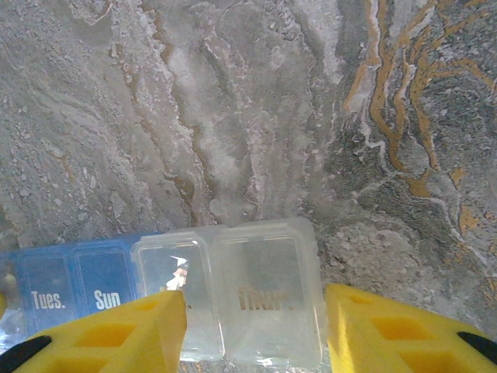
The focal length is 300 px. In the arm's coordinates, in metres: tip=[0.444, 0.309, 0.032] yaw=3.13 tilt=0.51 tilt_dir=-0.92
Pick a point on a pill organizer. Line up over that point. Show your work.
Pill organizer: at (247, 277)
Where the gripper would land: (252, 301)
Error right in the image: about 0.000 m
Error up in the image: about 0.008 m
Image right, in the arm's axes = (cos(yaw), sin(yaw)) = (cos(3.13), sin(3.13)) = (-1.000, 0.012)
Image up, in the arm's axes = (-sin(yaw), cos(yaw)) = (-0.012, -1.000)
Move = error right * image right + error up * image up = 0.000 * (-1.000, 0.012) + 0.008 * (-0.012, -1.000) = (0.000, -0.008) m
New position = tip + move = (0.444, 0.309) + (0.000, -0.008) = (0.444, 0.301) m
Length of the move = sqrt(0.000^2 + (-0.008)^2) = 0.008 m
Lined up before the move (within 0.02 m)? 0.008 < 0.02, so yes
